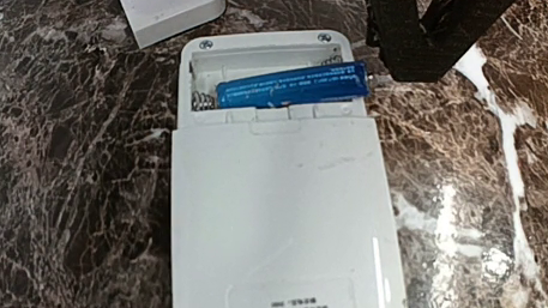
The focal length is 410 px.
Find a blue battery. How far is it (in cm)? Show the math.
Pixel: (338, 82)
Endpoints: (217, 97), (365, 79)
Span in the image = sqrt((365 - 217)**2 + (97 - 79)**2) = 149 px
Physical span ~ 4.0 cm
Distance = focal length * physical span / span in the image = 410 * 4.0 / 149 = 11.0 cm
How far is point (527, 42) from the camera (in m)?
0.138
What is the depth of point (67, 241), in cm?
11.2
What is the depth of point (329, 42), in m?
0.117
